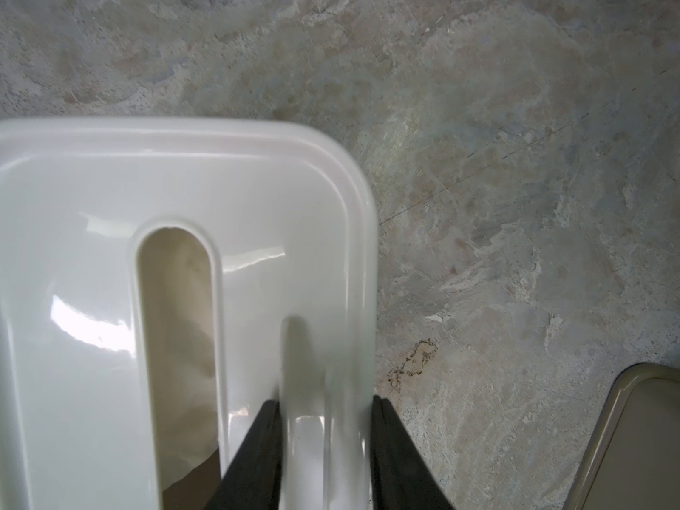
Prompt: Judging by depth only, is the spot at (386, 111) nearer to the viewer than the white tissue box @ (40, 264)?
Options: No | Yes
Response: No

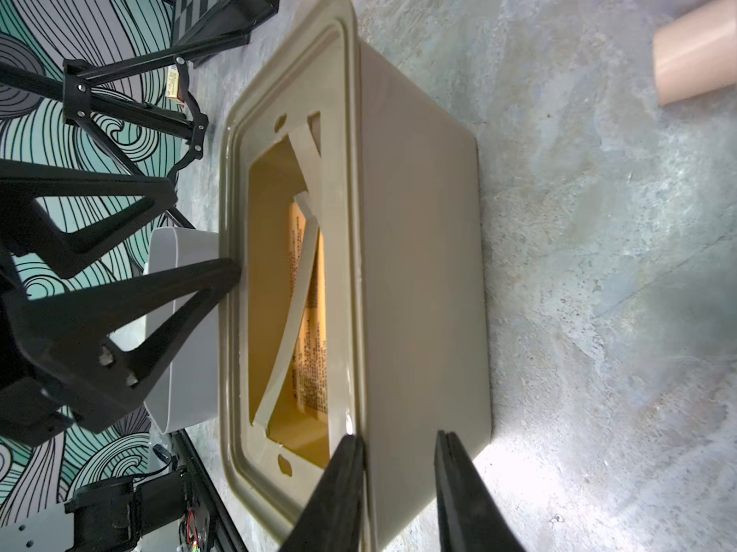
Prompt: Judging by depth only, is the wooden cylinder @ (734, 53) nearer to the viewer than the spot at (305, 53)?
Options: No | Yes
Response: Yes

